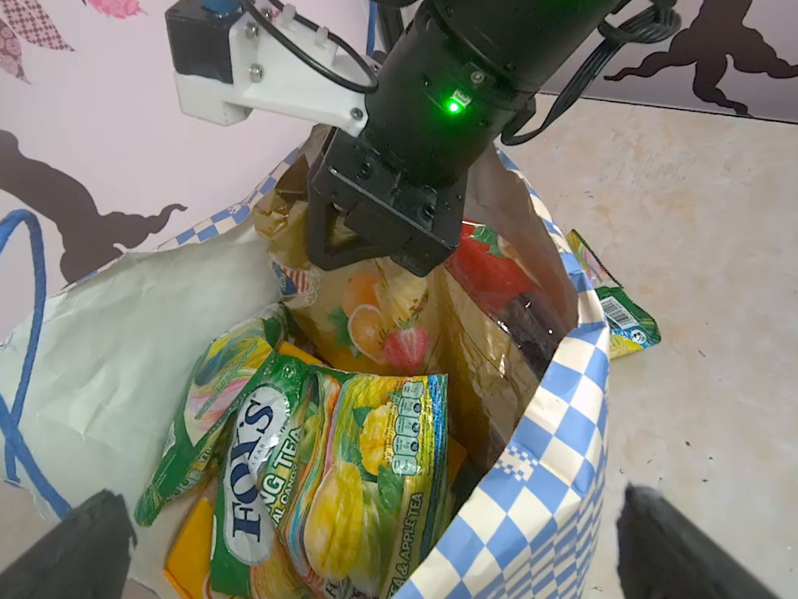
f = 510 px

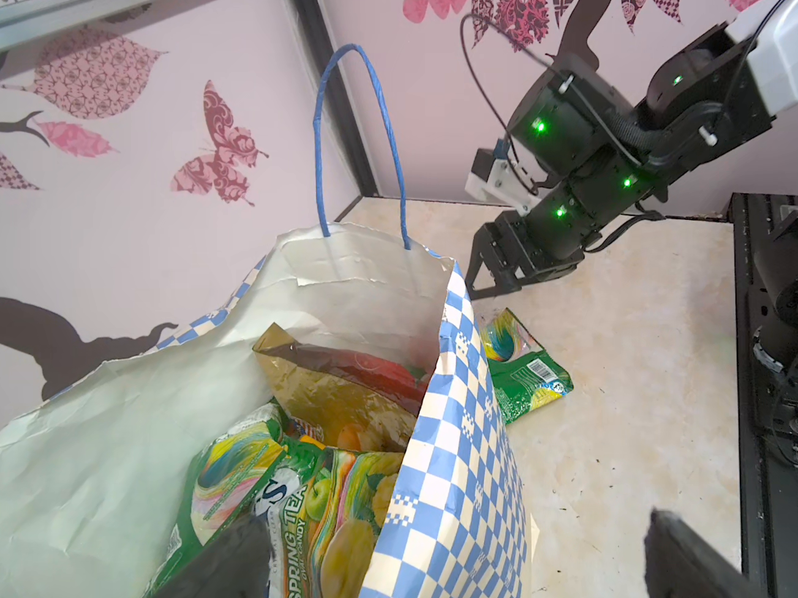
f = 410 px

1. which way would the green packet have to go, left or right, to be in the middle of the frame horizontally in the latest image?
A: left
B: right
A
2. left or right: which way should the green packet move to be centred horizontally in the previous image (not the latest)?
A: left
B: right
B
